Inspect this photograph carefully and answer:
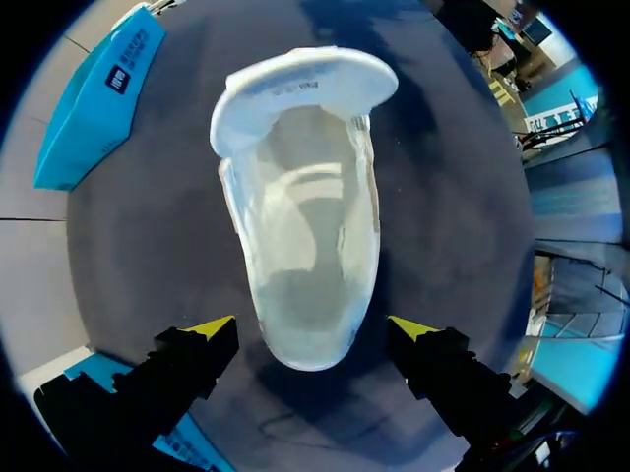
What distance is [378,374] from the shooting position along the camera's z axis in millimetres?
212

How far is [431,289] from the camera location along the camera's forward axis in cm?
20.7

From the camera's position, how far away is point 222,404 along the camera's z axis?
222 mm

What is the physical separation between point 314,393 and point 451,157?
0.34m

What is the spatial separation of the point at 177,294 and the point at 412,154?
33.0 cm

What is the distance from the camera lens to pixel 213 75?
0.677 ft

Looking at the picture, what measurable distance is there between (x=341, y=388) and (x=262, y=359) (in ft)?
0.35

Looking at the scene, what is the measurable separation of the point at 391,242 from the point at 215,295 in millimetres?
204

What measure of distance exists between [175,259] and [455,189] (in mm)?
350

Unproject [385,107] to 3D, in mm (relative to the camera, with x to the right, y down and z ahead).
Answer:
(86, -159, 202)

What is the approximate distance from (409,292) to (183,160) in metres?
0.31

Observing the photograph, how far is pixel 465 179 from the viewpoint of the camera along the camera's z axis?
0.20 metres

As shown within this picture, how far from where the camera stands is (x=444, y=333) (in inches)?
2.85

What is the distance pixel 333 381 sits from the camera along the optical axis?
8.45 inches

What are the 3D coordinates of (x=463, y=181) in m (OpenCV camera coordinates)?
(0.185, -0.073, 0.201)

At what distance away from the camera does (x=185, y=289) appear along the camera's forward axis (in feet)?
0.71

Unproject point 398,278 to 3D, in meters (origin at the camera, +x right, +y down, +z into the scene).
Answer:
(0.091, 0.041, 0.208)

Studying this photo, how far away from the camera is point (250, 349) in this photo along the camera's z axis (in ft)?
0.71
